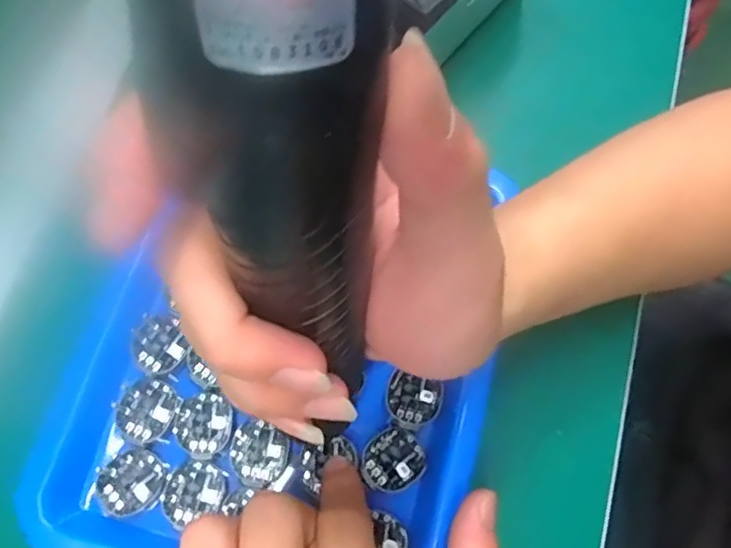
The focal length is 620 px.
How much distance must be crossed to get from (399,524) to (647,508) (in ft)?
0.813

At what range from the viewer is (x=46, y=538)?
0.239 m

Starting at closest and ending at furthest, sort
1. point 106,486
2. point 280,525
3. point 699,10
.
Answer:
point 280,525
point 106,486
point 699,10

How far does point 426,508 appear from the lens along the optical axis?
0.867ft

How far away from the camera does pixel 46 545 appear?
0.781ft

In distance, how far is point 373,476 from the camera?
0.879 feet

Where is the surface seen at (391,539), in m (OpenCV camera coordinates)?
(0.011, 0.112, 0.262)

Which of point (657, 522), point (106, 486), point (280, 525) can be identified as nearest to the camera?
point (280, 525)

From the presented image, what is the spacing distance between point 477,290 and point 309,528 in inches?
4.75

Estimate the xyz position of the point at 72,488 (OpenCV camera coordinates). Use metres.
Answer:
(-0.125, 0.092, 0.258)

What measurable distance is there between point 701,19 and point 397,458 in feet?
4.517

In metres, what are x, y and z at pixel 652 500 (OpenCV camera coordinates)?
(0.194, 0.154, 0.432)

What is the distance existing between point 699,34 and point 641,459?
1204 millimetres

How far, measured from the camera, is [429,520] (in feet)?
0.857

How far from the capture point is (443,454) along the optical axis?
27.0cm

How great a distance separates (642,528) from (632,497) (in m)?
0.020

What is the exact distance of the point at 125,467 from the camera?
0.262m

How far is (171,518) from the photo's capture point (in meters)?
0.255

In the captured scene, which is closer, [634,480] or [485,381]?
[485,381]

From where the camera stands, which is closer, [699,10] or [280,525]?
[280,525]

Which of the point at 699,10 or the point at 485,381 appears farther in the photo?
the point at 699,10

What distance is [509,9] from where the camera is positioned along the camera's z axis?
0.388 m

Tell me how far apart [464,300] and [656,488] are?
36.2 centimetres
